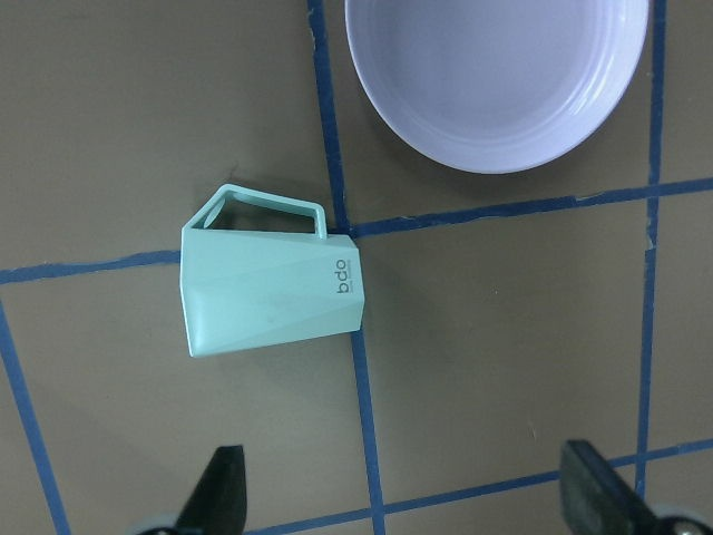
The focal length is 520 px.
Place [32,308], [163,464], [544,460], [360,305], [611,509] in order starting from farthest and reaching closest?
[544,460]
[163,464]
[32,308]
[360,305]
[611,509]

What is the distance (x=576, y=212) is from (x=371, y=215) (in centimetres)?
15.8

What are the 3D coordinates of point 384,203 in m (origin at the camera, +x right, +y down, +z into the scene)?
(0.018, -0.047, 0.370)

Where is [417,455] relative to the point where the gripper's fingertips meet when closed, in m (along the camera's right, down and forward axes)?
(0.035, 0.096, 0.267)

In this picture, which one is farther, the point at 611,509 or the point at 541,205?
the point at 541,205

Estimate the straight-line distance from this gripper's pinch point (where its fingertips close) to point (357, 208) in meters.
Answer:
0.23

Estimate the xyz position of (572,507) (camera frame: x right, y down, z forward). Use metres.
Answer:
(0.057, 0.063, 0.137)

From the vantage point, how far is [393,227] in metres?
0.38

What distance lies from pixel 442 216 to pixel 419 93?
88 millimetres

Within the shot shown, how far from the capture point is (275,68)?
1.106 feet

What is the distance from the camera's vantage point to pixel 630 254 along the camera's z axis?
408 millimetres

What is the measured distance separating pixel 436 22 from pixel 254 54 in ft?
0.40

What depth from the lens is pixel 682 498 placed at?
0.48 metres

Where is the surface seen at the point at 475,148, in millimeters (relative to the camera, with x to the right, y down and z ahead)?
(79, -83, 353)

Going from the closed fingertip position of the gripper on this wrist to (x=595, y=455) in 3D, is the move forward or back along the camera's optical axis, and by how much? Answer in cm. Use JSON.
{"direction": "back", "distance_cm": 2.7}

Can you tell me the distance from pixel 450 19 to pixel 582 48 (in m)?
0.10

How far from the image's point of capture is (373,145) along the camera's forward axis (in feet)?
1.18

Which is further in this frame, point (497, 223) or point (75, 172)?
point (497, 223)

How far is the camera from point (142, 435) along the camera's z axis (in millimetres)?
387

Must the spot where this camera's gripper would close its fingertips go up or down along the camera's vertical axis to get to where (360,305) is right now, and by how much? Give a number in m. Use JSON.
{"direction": "up", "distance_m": 0.035}

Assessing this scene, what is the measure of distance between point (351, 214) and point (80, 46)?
0.656 ft

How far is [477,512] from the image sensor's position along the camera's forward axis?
1.475 ft

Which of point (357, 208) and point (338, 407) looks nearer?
point (357, 208)

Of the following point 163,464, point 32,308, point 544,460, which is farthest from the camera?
point 544,460

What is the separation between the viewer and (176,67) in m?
0.33

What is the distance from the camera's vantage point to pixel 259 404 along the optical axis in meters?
0.40

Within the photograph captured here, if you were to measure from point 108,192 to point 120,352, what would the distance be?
11.4 centimetres
